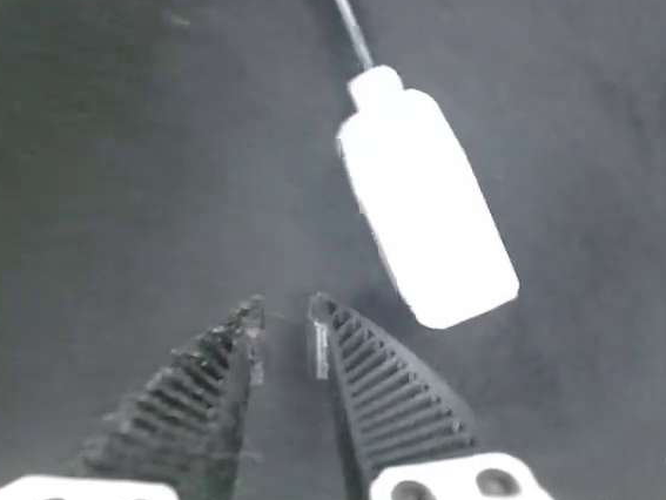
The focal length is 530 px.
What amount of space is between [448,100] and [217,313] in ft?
0.271

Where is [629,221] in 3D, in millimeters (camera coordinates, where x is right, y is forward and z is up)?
(82, 151, 8)

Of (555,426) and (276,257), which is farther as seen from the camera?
(555,426)

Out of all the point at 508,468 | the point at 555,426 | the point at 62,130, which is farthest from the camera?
the point at 555,426

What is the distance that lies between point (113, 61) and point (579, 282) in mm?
136

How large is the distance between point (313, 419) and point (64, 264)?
8.2cm

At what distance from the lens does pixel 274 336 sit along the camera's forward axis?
149 millimetres

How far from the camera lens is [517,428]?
0.550 feet

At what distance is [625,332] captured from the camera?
0.162m

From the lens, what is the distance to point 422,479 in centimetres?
7.8

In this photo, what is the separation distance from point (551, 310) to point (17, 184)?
0.147 metres

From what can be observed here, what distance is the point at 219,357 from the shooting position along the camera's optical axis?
10.8cm

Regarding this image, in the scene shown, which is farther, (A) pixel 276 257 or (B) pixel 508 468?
(A) pixel 276 257

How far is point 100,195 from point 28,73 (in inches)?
1.26

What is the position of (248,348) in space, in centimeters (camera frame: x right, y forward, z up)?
(-1.8, 11.4, -2.1)

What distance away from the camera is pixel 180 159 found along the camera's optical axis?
0.433ft

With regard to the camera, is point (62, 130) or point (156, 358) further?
point (156, 358)

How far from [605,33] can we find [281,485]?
0.154m

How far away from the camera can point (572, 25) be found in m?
0.133

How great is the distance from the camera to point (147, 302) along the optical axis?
142mm

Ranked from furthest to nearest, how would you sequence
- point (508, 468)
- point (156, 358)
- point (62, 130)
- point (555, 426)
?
point (555, 426)
point (156, 358)
point (62, 130)
point (508, 468)

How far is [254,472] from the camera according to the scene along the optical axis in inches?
6.38

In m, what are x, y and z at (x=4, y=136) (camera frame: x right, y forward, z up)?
(-0.079, 0.126, 0.027)
